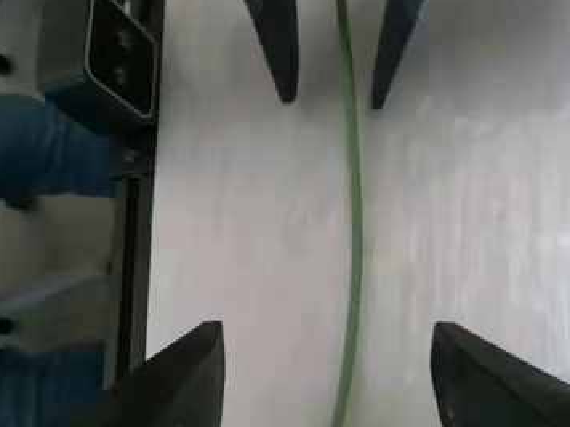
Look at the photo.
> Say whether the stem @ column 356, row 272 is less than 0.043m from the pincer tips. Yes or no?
no
